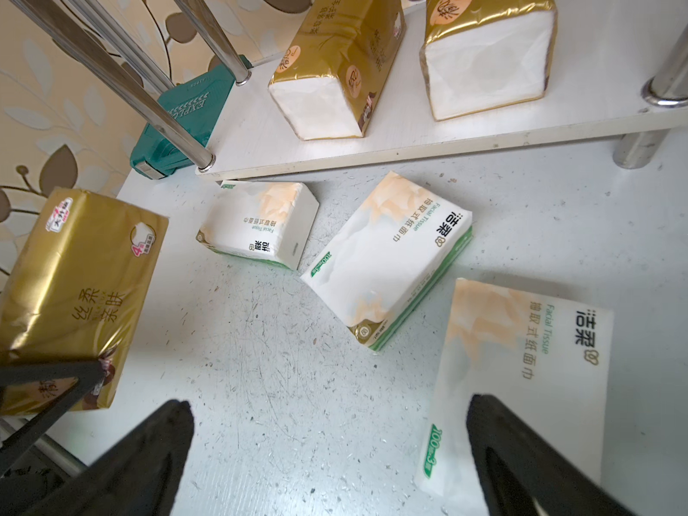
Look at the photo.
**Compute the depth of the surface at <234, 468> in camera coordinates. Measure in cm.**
It's about 28 centimetres away.

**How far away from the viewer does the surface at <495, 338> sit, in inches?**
8 inches from the camera.

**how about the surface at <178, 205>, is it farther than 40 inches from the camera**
Nope

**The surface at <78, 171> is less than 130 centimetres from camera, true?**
Yep

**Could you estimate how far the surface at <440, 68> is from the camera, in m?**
0.23 metres or so.

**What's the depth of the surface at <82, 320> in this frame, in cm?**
The surface at <82, 320> sits about 21 centimetres away.

